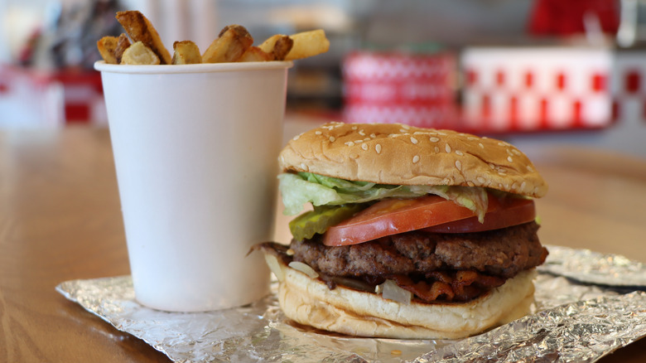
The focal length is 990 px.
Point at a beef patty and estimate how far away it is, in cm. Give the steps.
Location: (422, 259)
Edge pixels: (256, 247), (544, 259)
Apparent size = sqrt((544 - 256)^2 + (259 - 247)^2) = 288 px
Real size ≈ 12.5 cm
Distance from the camera = focal length * real size / apparent size = 990 * 12.5 / 288 = 43.0 cm
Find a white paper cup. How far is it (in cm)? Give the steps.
Location: (196, 176)
Edge pixels: (194, 66), (199, 310)
Apparent size = sqrt((199 - 194)^2 + (310 - 66)^2) = 244 px
Real size ≈ 10.8 cm
Distance from the camera = focal length * real size / apparent size = 990 * 10.8 / 244 = 43.8 cm
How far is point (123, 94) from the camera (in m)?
0.430
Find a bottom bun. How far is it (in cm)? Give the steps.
Location: (395, 313)
Edge pixels: (281, 306), (527, 313)
Apparent size = sqrt((527 - 281)^2 + (313 - 306)^2) = 246 px
Real size ≈ 10.6 cm
Distance from the camera = focal length * real size / apparent size = 990 * 10.6 / 246 = 42.7 cm
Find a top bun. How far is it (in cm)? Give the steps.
Location: (412, 157)
Edge pixels: (286, 147), (542, 177)
Apparent size = sqrt((542 - 286)^2 + (177 - 147)^2) = 258 px
Real size ≈ 10.9 cm
Distance from the camera = focal length * real size / apparent size = 990 * 10.9 / 258 = 41.8 cm
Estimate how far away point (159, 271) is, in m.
0.447
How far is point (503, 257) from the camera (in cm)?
42.9
